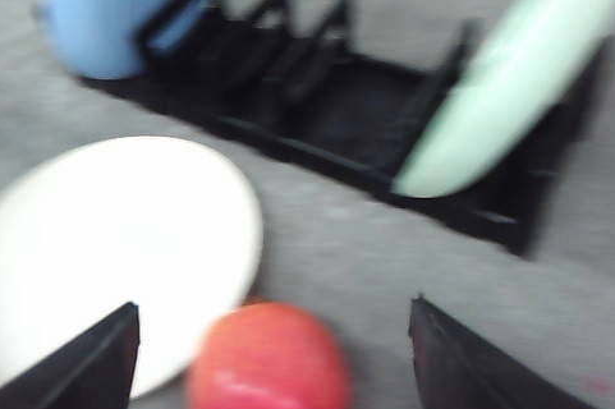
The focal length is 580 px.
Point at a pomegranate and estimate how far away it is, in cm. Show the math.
Position in the image: (270, 387)
Opposite edges: (188, 400), (349, 380)
Span in the image = sqrt((349 - 188)**2 + (400 - 380)**2) = 162 px
True span ~ 7.7 cm
Depth = focal length * true span / span in the image = 580 * 7.7 / 162 = 27.6 cm
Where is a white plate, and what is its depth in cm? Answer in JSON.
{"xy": [95, 261], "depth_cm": 39.9}
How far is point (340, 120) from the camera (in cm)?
43.2
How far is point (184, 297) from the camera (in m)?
0.366
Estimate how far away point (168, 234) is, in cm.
40.3
